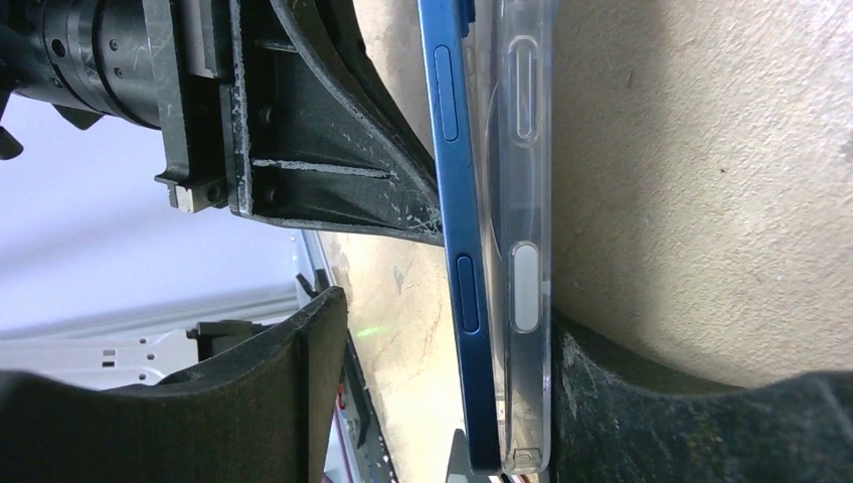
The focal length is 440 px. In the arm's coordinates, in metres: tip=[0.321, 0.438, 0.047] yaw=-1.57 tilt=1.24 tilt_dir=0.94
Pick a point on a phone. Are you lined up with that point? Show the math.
Phone: pixel (449, 130)
Spot straight below the gripper: (504, 280)
Error right in the image ≈ 0.048 m, ignoring height (the point only appears left of the landing spot because of the viewpoint)
Error up in the image ≈ 0.056 m
Image right, in the arm's axes = (cos(yaw), sin(yaw)) = (cos(-1.57), sin(-1.57)) = (0.001, -1.000)
Image up, in the arm's axes = (-sin(yaw), cos(yaw)) = (1.000, 0.001)
Move = error right × image right + error up × image up = 0.048 × (0.001, -1.000) + 0.056 × (1.000, 0.001) = (0.056, -0.048) m
Target = tip + move = (0.321, 0.438) + (0.056, -0.048) = (0.377, 0.390) m
Length of the move = √(0.056² + (-0.048)²) = 0.074 m
Lined up (within 0.02 m)? 0.074 ≥ 0.02, so no
